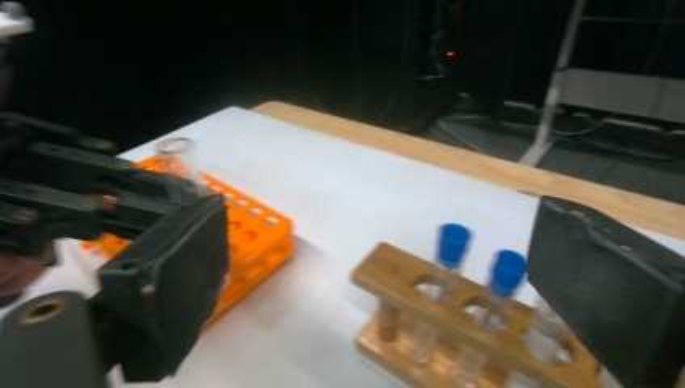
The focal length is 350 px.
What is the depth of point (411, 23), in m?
1.432
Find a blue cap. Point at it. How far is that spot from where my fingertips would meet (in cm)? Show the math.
Where the fingertips would meet: at (369, 214), depth ≈ 11.2 cm
Blue cap: at (509, 264), depth ≈ 16.2 cm
Forward = object depth − fingertip depth = 16.2 − 11.2 = 5.0 cm
Right of the fingertips ≈ 6.9 cm
Down from the fingertips ≈ 2.6 cm
Distance = √(forward² + right² + down²) = √(5.0² + 6.9² + 2.6²) = 8.9 cm
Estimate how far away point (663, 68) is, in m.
1.469
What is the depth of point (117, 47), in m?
1.016
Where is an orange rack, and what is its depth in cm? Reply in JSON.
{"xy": [260, 228], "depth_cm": 31.3}
